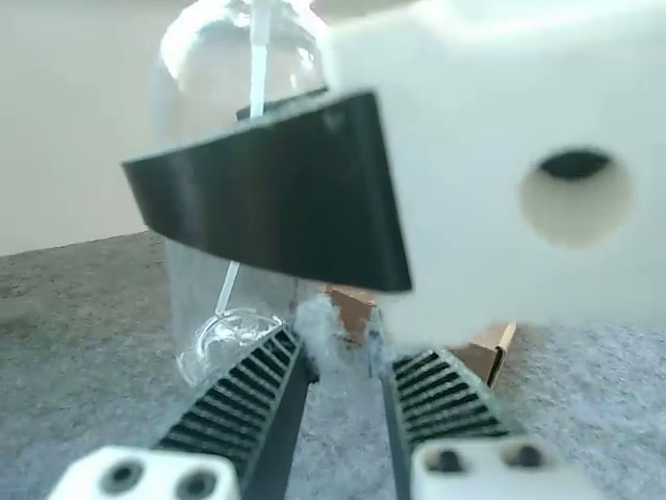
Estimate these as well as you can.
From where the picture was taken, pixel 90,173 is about 42 centimetres away.
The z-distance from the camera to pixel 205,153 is 7 centimetres.
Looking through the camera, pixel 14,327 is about 33 centimetres away.
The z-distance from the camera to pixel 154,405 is 28 centimetres.
